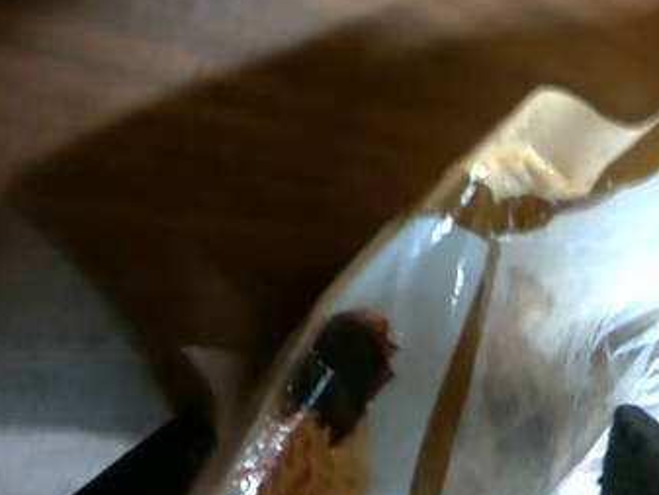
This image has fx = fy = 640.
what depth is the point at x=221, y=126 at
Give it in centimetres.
7.1 centimetres
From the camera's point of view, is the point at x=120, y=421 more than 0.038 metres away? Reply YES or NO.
YES
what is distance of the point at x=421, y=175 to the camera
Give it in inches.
3.3 inches
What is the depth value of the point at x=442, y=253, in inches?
3.2 inches
